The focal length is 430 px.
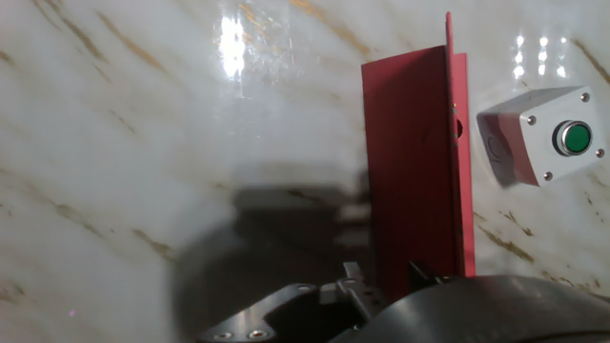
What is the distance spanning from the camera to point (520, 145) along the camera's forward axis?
1.233ft

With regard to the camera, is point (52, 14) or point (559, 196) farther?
point (559, 196)

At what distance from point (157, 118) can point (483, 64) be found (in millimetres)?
318

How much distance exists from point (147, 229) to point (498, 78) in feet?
1.225

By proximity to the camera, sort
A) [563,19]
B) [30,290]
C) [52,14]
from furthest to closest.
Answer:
[563,19] > [30,290] > [52,14]

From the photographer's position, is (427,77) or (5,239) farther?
(5,239)

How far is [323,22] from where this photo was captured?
1.319 ft

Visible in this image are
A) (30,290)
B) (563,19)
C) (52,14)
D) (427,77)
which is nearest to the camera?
(427,77)

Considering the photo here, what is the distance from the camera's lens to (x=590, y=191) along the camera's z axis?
46.5cm

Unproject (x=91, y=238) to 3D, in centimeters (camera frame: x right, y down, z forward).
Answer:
(-20.4, 6.1, 40.1)

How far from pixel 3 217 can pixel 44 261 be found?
0.173 feet

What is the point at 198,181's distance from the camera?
407mm

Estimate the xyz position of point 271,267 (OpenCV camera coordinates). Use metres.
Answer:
(-0.040, 0.093, 0.428)

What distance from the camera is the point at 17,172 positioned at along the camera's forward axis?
0.385 meters

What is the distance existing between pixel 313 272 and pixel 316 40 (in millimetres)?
227

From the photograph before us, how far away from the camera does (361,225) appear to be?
0.435 meters

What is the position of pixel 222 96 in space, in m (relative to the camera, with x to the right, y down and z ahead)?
(-0.082, -0.071, 0.399)

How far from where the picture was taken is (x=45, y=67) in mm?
375

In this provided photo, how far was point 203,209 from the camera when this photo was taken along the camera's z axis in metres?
0.411

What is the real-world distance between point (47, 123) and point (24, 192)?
6.7 centimetres

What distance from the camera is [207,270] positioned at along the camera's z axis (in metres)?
0.419

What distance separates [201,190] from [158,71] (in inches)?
4.47
